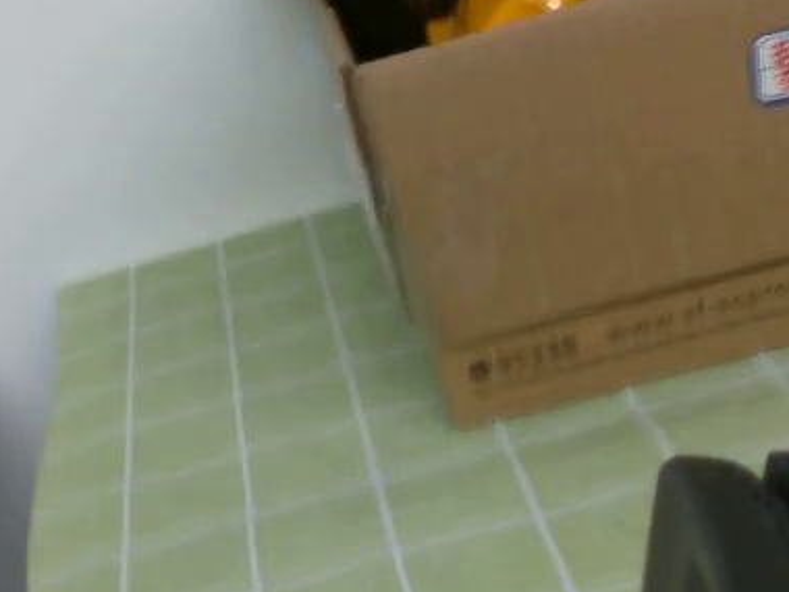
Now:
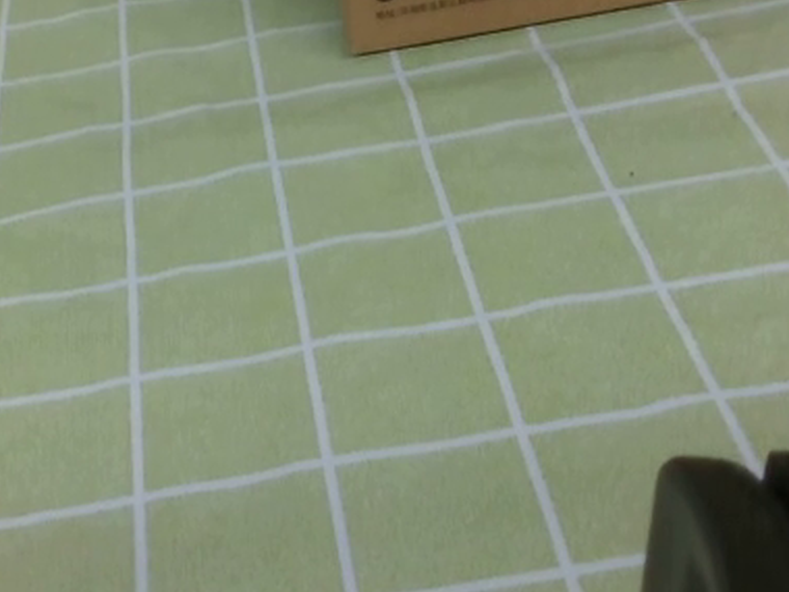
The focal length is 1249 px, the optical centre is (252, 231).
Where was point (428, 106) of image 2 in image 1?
[538, 478]
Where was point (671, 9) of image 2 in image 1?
[761, 361]
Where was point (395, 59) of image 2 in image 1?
[500, 428]
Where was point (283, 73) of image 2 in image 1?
[394, 452]
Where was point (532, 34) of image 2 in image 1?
[630, 395]
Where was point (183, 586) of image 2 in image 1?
out of view
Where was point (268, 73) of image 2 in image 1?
[380, 454]
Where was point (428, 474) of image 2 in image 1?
out of view
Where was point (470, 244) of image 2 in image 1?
out of view
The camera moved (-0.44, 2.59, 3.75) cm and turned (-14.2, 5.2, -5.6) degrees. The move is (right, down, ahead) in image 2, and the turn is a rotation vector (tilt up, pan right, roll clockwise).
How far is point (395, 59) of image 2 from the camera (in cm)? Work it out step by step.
Match in image 1: (500, 428)
Lens distortion: small
Corrected for the turn = (500, 428) rotated by (14.2, -5.2, 5.6) degrees = (377, 134)
Parallax in y = 134 − 59 = 75 px
Pixels from centre = 134 − 231 = -97 px
Depth = (focal length × move down − pixels from centre × move ahead) / parallax = (1249 × 2.59 − (-97) × 3.75) / 75 = (3234.91 − (-363.75)) / 75 = 3598.66 / 75 = 48.0 cm
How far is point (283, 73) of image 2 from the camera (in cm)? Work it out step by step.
Match in image 1: (394, 452)
Lens distortion: small
Corrected for the turn = (394, 452) rotated by (14.2, -5.2, 5.6) degrees = (272, 147)
Parallax in y = 147 − 73 = 74 px
Pixels from centre = 147 − 231 = -84 px
Depth = (focal length × move down − pixels from centre × move ahead) / parallax = (1249 × 2.59 − (-84) × 3.75) / 74 = (3234.91 − (-315)) / 74 = 3549.91 / 74 = 48.0 cm
